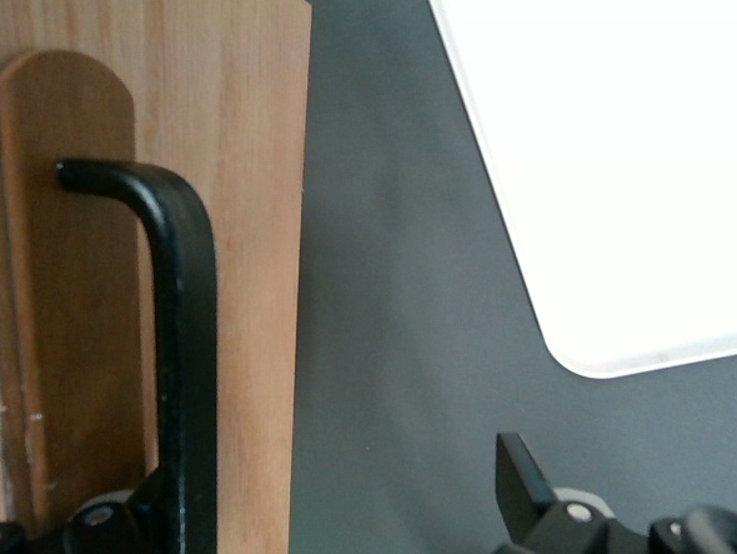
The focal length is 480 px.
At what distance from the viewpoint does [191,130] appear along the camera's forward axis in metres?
0.142

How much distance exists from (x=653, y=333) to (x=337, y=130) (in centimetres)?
27.1

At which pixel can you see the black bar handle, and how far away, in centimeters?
[179, 339], 9.9 centimeters

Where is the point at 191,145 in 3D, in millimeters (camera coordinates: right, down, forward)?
(-52, -39, 143)

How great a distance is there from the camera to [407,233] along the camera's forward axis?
0.373 m

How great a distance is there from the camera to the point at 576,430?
35.2cm

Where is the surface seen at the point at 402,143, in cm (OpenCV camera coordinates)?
(2.6, -10.0, 36.0)

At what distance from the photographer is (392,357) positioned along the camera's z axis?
0.399m

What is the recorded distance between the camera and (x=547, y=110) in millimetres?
314

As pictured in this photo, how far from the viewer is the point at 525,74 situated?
12.38 inches

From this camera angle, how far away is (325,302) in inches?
16.30

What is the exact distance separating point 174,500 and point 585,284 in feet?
0.971

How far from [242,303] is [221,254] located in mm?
21

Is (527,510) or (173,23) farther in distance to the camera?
(173,23)

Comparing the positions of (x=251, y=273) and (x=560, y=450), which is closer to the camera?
(x=251, y=273)

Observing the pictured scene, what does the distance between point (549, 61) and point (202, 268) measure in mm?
289

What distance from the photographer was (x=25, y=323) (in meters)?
0.107

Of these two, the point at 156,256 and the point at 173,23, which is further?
the point at 173,23
